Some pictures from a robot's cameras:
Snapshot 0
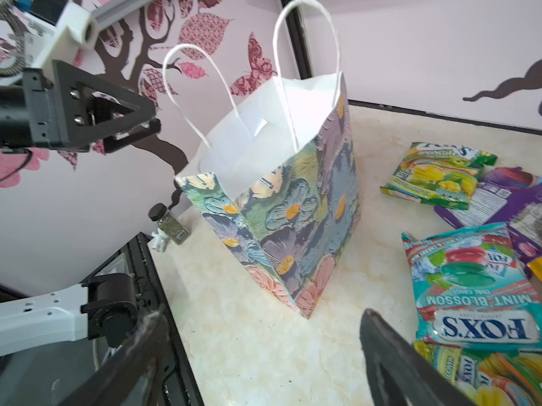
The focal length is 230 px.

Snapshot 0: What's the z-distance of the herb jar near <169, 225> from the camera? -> Approximately 0.551 meters.
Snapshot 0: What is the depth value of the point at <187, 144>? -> Approximately 0.674 meters.
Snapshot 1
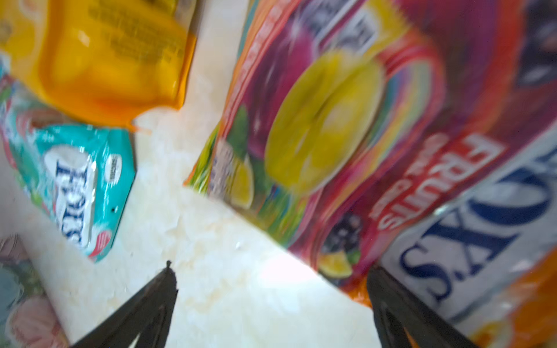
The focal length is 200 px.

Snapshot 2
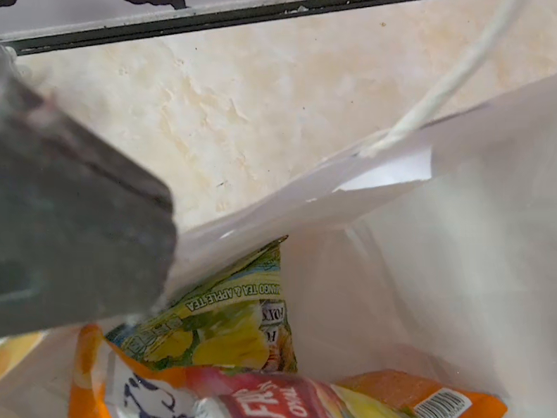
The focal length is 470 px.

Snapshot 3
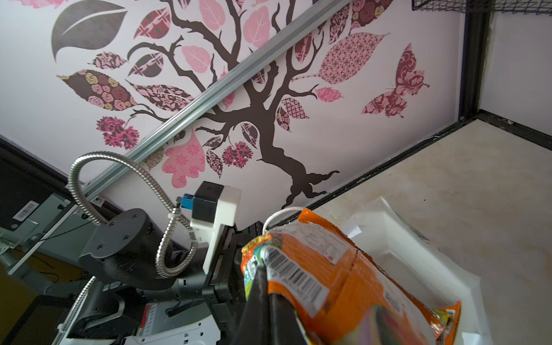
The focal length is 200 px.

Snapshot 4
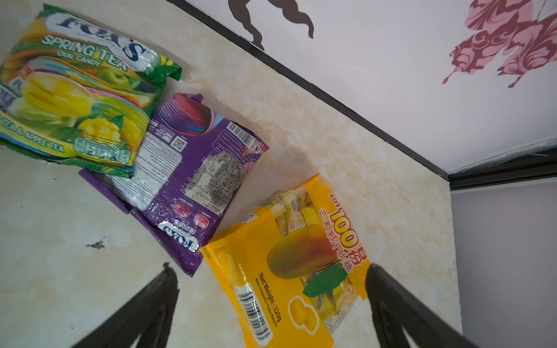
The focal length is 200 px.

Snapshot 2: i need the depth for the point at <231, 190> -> Approximately 0.404 meters.
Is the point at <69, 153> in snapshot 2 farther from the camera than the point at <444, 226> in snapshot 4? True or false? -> False.
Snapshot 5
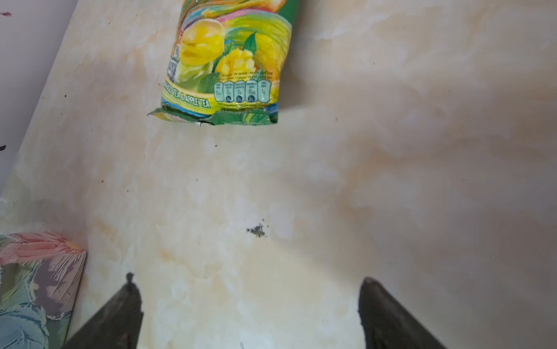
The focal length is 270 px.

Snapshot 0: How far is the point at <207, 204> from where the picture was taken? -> Approximately 0.269 meters.
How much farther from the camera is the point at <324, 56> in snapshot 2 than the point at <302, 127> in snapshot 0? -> 0.151 meters.
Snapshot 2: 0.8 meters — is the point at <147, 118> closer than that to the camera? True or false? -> True.
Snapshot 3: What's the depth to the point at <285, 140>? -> Approximately 0.558 meters.
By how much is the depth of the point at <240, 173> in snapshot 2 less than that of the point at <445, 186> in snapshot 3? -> 0.088 meters.
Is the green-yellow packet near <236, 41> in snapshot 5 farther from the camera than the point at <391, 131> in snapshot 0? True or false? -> False.
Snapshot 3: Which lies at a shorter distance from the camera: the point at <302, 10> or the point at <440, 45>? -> The point at <302, 10>.
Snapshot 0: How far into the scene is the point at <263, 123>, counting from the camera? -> Approximately 0.338 meters.
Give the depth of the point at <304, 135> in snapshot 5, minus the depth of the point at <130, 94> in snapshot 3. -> -0.243 meters.
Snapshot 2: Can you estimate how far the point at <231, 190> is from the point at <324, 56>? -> Approximately 0.160 meters.
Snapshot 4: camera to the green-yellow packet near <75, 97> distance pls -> Approximately 0.171 meters.
